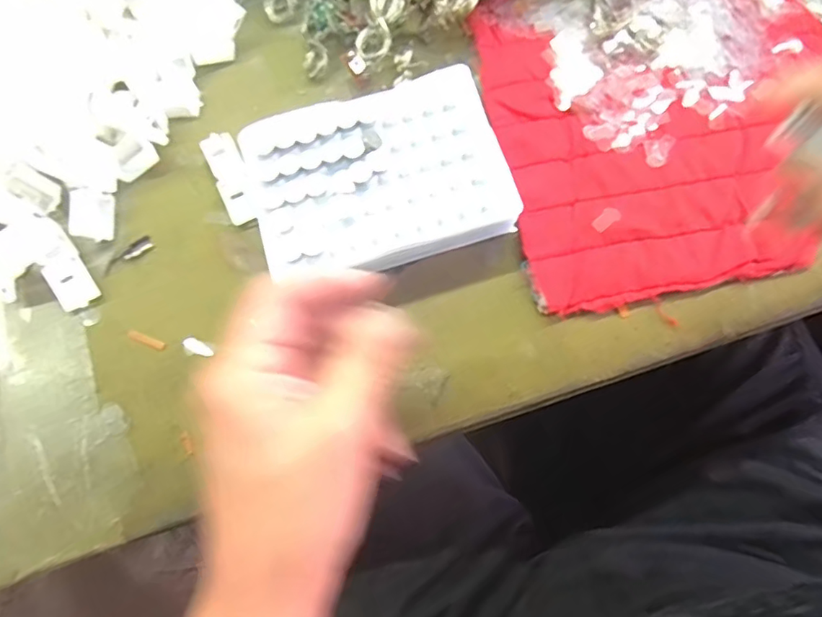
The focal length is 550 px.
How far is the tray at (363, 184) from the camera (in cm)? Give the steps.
Edge pixels: (256, 217), (501, 148)
Real span ≈ 13.9 cm
Span in pixels = √((501 − 256)² + (217 − 148)²) = 255 px
Distance from the camera = focal length × real span / span in pixels = 550 × 13.9 / 255 = 30.0 cm
